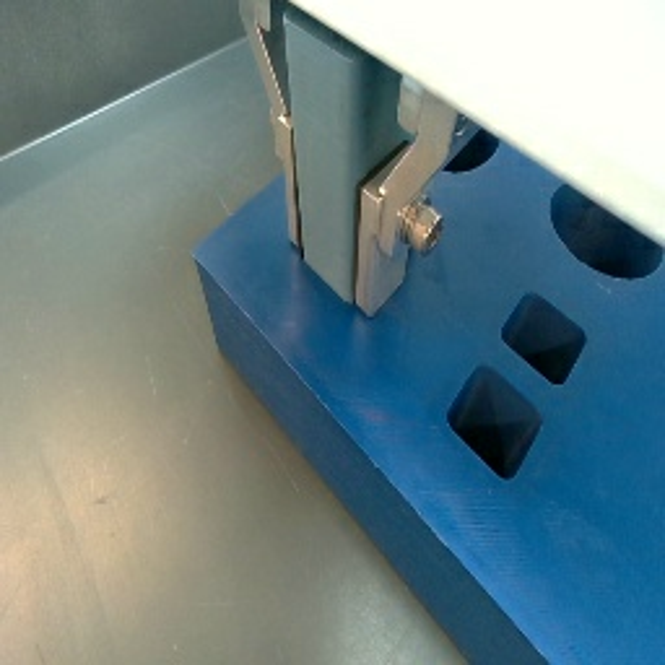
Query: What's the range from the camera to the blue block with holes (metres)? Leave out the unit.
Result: 0.151
